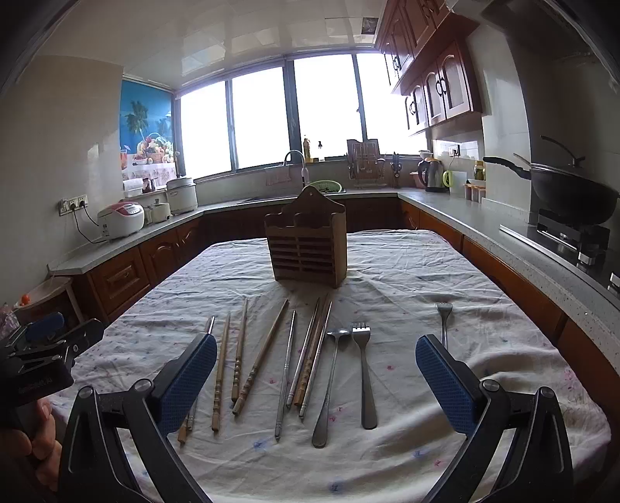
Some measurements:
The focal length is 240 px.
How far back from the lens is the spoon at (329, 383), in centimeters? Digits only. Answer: 24.1
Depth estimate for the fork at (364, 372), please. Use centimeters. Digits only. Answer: 24.9
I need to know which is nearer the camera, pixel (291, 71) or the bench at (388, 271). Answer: bench at (388, 271)
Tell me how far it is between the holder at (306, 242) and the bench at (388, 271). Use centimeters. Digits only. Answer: 18.6
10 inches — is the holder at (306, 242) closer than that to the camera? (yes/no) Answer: no
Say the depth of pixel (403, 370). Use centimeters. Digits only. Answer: 24.1
